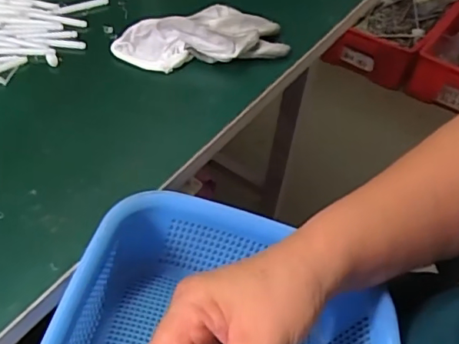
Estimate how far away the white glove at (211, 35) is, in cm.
47.9
